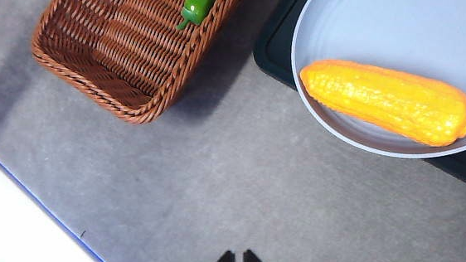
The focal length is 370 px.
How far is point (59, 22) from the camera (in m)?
0.415
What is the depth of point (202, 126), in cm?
38.8
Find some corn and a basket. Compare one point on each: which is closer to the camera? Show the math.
Corn: pixel (387, 101), depth ≈ 28.3 cm
Basket: pixel (132, 56), depth ≈ 42.2 cm
Compare the depths: 28.3 < 42.2
Closer to the camera: corn
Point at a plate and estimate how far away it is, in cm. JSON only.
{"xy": [396, 16], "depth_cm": 33.7}
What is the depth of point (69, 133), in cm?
44.4
